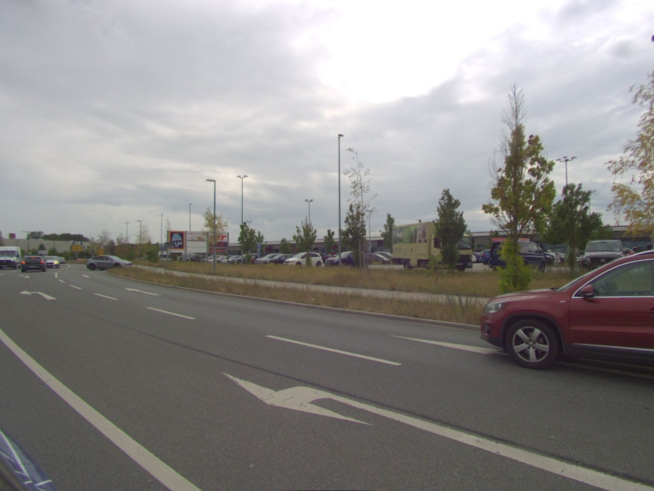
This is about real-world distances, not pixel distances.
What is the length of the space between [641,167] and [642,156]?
376 mm

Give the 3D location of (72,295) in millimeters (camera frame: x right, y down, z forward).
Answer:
(-10151, 1927, 16474)

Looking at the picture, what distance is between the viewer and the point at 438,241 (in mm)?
25008

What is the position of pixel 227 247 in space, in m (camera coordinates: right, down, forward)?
(-13.72, 0.29, 56.61)

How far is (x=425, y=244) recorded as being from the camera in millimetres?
27794

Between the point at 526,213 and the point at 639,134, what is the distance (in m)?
7.43

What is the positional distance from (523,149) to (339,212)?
2333 cm

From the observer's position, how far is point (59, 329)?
8.40 metres

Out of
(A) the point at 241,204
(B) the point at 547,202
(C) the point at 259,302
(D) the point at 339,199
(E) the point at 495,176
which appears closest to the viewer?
(B) the point at 547,202

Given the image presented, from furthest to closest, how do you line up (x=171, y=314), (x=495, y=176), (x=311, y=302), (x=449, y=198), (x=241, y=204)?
(x=241, y=204) → (x=449, y=198) → (x=311, y=302) → (x=171, y=314) → (x=495, y=176)

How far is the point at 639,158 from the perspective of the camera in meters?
12.9

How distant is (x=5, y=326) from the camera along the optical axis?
886 cm

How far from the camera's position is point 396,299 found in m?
13.6

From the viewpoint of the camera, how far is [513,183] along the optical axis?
961 cm

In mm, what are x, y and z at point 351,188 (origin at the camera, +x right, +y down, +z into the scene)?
(1298, -2941, 21427)

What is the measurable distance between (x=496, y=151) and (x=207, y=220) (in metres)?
30.6

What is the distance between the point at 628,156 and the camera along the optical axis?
13.5m

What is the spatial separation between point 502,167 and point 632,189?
6957 mm

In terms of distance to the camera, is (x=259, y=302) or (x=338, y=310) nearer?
(x=338, y=310)

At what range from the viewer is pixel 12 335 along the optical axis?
7815 mm

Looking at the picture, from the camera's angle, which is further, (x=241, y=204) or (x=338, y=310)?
(x=241, y=204)

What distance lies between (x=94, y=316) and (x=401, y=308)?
306 inches

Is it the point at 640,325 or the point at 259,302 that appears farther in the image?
the point at 259,302
